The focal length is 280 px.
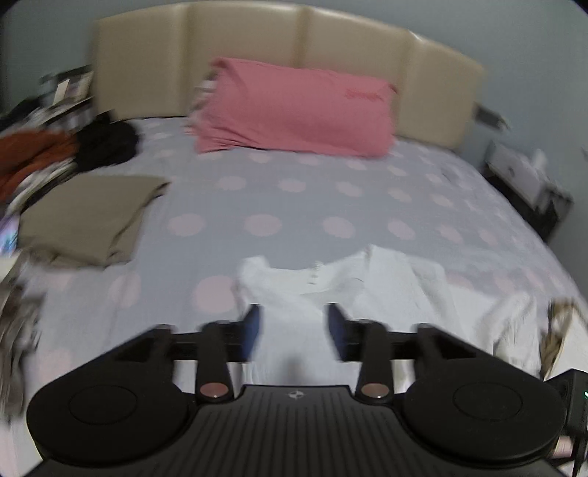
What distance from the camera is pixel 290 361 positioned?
0.310 m

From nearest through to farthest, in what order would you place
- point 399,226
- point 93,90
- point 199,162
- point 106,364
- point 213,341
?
point 106,364, point 213,341, point 399,226, point 199,162, point 93,90

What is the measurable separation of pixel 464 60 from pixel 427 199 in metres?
0.848

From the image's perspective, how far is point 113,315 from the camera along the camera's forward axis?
1.019 feet

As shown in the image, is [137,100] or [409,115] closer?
[137,100]

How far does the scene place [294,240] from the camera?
488 millimetres

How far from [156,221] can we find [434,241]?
0.577 metres

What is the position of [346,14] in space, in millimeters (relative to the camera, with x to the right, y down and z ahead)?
(198, -915, 775)

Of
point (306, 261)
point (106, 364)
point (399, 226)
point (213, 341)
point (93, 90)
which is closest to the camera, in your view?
point (106, 364)

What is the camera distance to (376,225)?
0.558 m

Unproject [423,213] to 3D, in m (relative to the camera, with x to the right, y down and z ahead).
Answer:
(0.322, -0.082, 0.635)

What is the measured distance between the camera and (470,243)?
565mm

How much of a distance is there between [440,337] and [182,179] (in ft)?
2.096

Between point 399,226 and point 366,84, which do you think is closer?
point 399,226

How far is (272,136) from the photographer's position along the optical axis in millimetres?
821

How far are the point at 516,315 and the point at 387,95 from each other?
2.873 ft

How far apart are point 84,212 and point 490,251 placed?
2.918 ft

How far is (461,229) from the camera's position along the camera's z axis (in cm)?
60.8

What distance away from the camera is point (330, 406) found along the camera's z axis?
56 millimetres

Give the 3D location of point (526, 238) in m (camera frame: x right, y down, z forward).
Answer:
(0.742, -0.023, 0.648)

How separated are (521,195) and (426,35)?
917 millimetres

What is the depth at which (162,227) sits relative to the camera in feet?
1.527

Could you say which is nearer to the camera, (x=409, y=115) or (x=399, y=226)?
(x=399, y=226)
